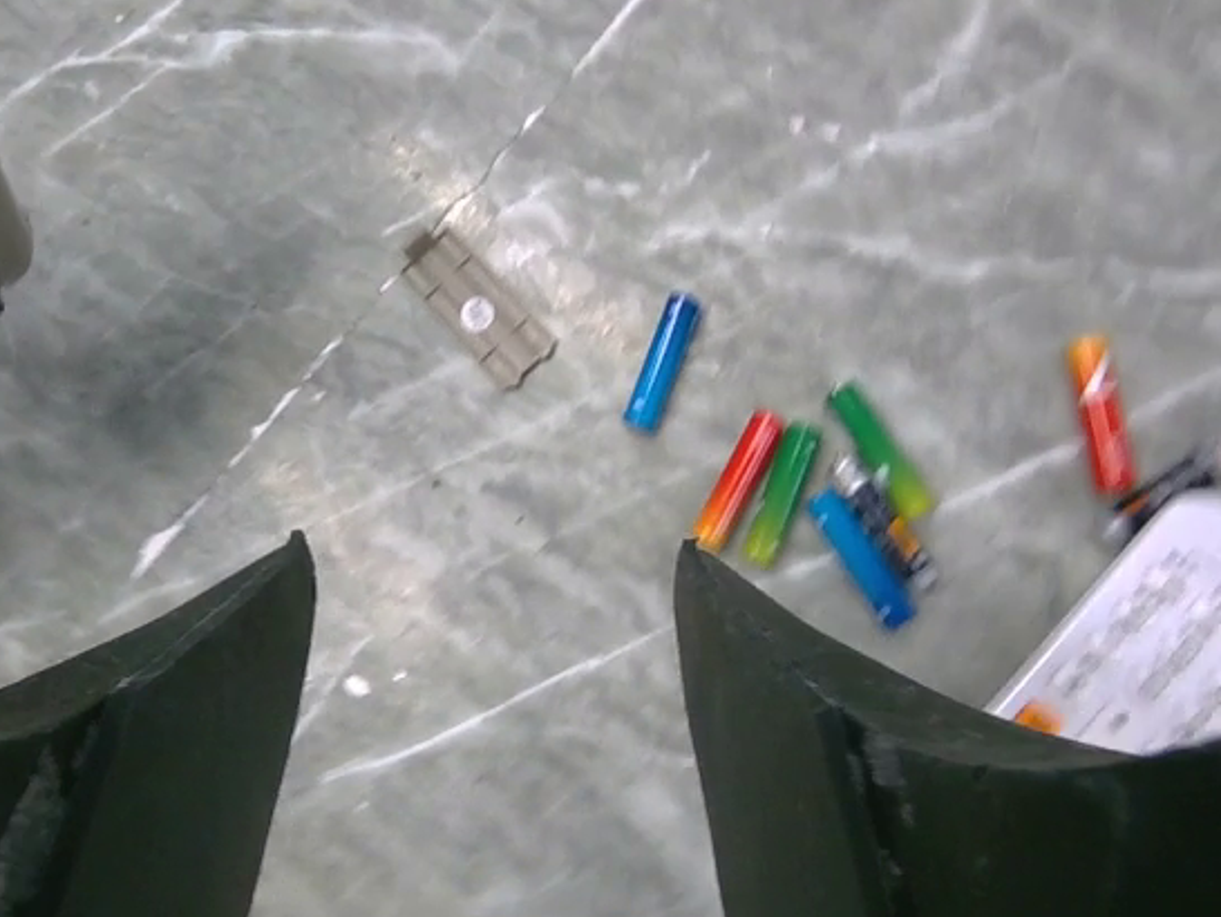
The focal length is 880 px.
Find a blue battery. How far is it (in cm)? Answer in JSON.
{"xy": [676, 327], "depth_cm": 26.7}
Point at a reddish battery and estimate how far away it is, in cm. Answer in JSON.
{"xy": [1090, 356], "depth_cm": 24.4}
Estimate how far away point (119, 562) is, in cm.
30.8
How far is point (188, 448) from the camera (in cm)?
30.6
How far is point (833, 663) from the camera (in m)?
0.093
